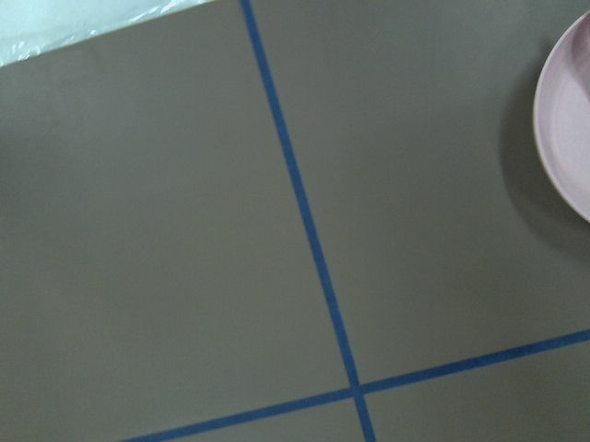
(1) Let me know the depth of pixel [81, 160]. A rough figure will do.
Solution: 0.42 m.
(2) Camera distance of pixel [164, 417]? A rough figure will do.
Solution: 0.41 m.
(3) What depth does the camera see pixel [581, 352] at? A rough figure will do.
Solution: 0.39 m.
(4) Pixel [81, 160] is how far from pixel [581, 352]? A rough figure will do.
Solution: 0.50 m.
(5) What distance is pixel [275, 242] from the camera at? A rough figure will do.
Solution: 0.40 m.
